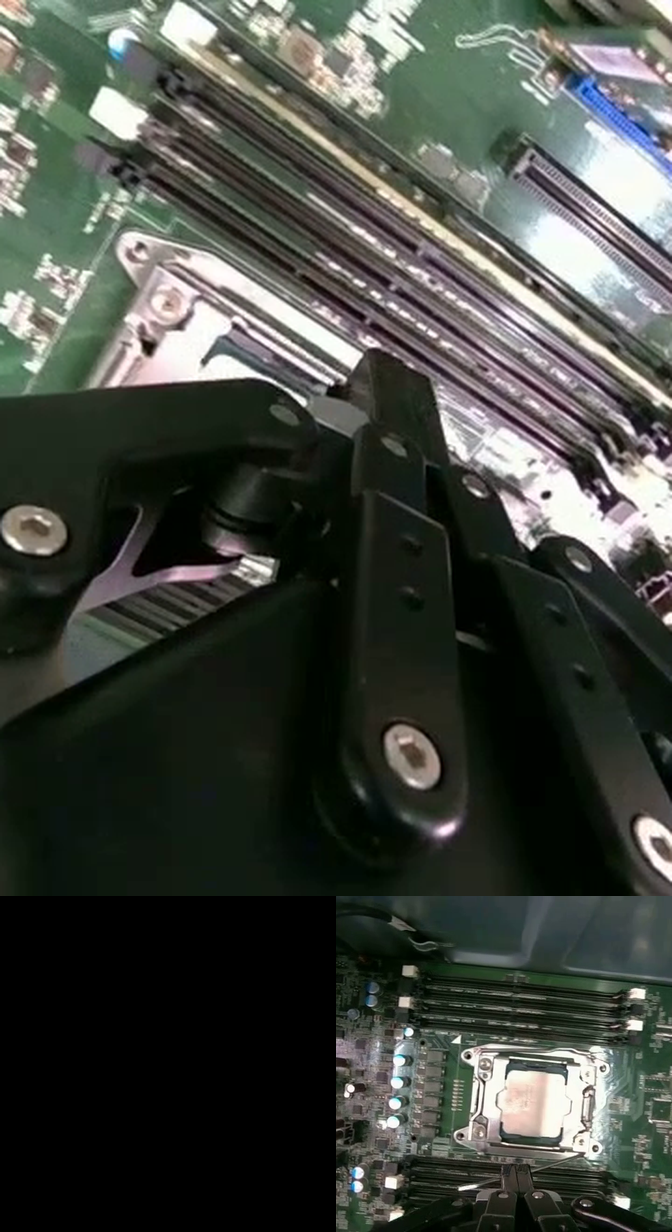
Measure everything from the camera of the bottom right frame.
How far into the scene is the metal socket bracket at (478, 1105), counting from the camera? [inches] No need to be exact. 7 inches
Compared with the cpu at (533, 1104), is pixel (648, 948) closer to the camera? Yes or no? yes
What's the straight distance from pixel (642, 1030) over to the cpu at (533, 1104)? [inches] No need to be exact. 4 inches
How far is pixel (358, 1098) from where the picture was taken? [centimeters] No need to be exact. 19 centimeters
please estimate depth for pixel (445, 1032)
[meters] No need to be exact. 0.19 meters
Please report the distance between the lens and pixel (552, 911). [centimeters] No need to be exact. 13 centimeters
